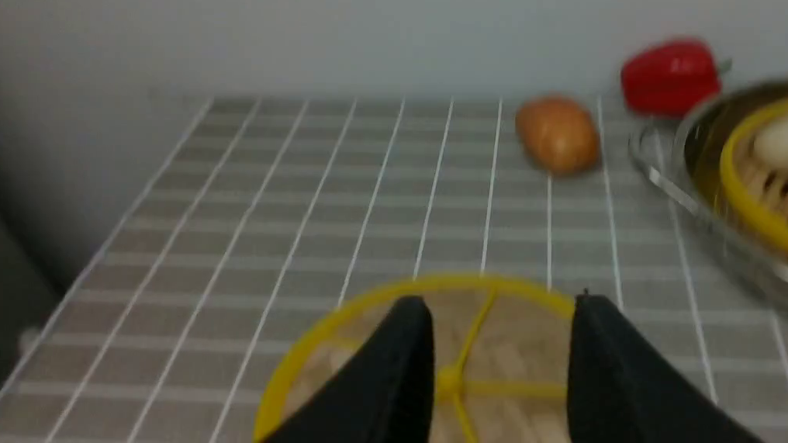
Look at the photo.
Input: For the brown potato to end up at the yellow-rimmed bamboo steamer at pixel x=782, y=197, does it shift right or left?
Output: Right.
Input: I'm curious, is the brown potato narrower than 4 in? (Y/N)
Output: Y.
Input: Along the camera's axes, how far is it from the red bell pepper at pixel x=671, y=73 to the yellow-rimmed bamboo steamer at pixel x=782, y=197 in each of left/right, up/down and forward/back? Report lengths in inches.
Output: Right 2.0 in, down 4.0 in and back 4.0 in.
